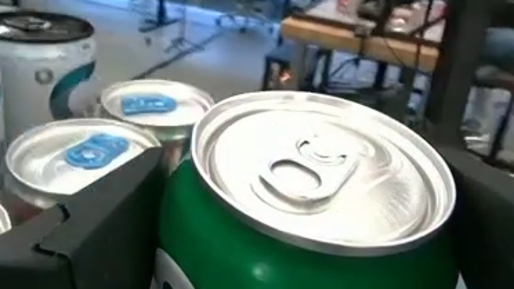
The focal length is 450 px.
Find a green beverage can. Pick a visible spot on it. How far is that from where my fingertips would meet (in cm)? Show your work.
Where the fingertips would meet: at (301, 169), depth ≈ 11.0 cm
Green beverage can: at (306, 250), depth ≈ 7.7 cm
Forward = object depth - fingertip depth = 7.7 - 11.0 = -3.3 cm
Right of the fingertips ≈ -0.2 cm
Down from the fingertips ≈ 0.9 cm
Straight-line distance = √(forward² + right² + down²) = √((-3.3)² + (-0.2)² + 0.9²) = 3.4 cm
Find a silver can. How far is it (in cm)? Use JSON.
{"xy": [42, 40], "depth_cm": 18.6}
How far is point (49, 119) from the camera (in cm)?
19.0
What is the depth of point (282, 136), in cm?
10.1
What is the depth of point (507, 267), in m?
0.08
